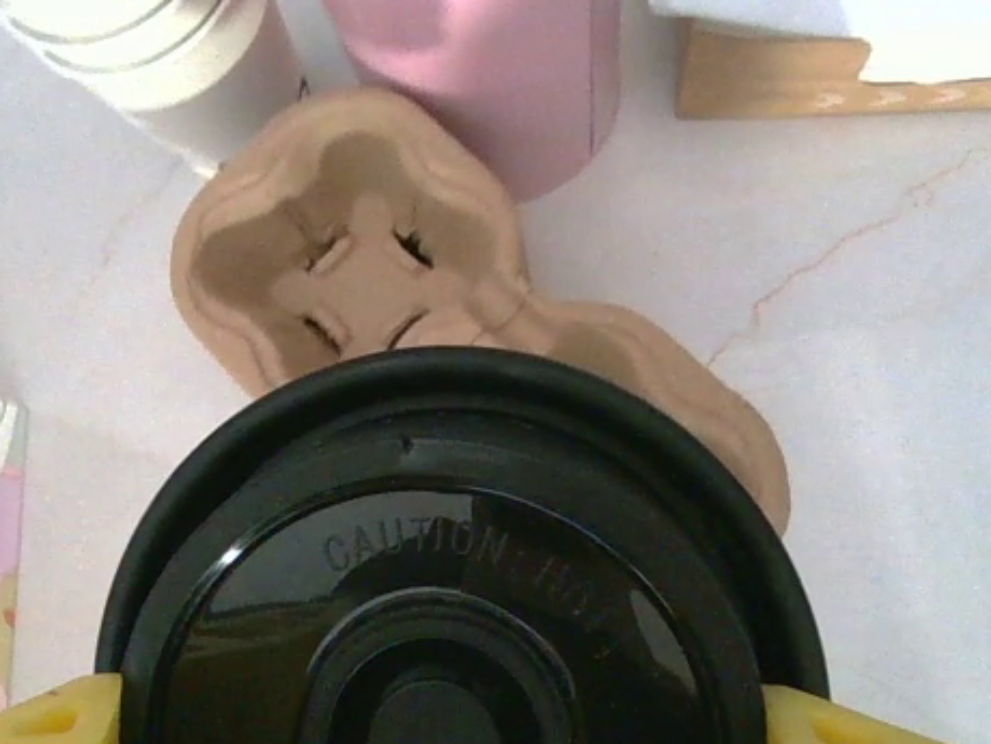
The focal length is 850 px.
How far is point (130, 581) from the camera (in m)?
0.10
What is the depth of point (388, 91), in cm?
28.7
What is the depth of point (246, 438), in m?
0.10
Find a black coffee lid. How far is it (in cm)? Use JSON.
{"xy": [451, 620], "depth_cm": 8.3}
